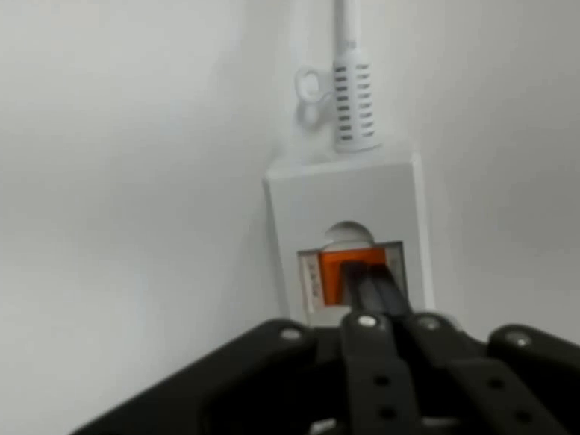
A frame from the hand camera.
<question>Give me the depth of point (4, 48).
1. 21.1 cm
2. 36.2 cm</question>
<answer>1. 21.1 cm</answer>
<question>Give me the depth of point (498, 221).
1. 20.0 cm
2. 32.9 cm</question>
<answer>1. 20.0 cm</answer>
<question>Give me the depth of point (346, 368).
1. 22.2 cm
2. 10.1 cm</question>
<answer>2. 10.1 cm</answer>
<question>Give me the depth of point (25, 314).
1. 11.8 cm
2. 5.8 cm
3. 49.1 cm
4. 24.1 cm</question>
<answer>4. 24.1 cm</answer>
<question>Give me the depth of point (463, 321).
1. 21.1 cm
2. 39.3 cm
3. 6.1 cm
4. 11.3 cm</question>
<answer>1. 21.1 cm</answer>
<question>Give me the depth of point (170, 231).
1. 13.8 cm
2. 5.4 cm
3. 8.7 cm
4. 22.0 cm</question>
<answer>4. 22.0 cm</answer>
